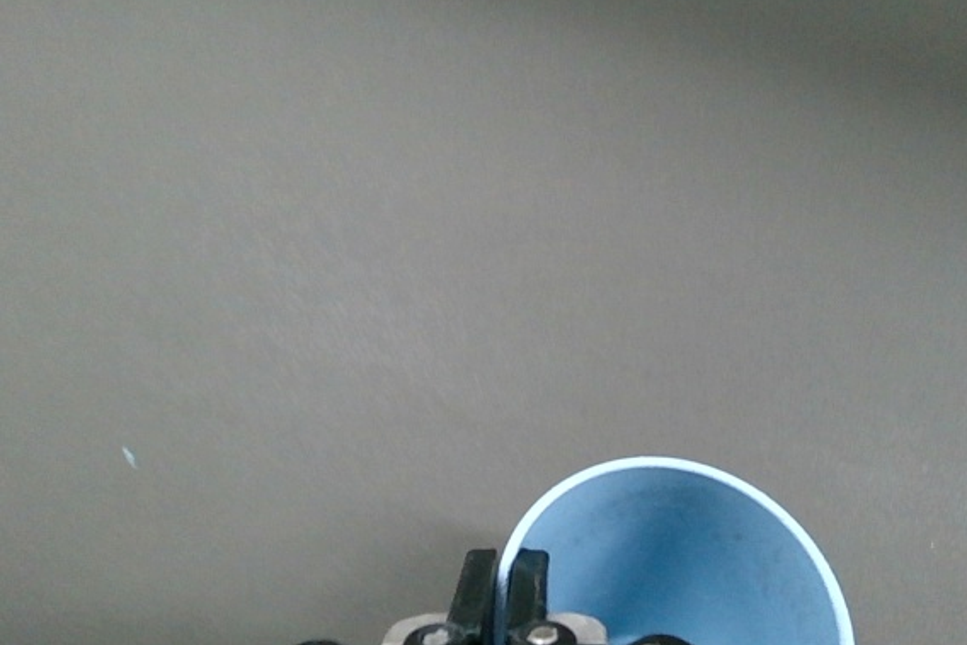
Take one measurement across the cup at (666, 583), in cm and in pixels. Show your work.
Physical size ≈ 7.8 cm
Edge pixels: (499, 565), (843, 602)
Size in pixels = √((843 - 499)² + (602 - 565)²) = 346 px
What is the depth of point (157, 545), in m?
0.274
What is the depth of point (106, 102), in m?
0.339
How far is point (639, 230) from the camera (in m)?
0.307
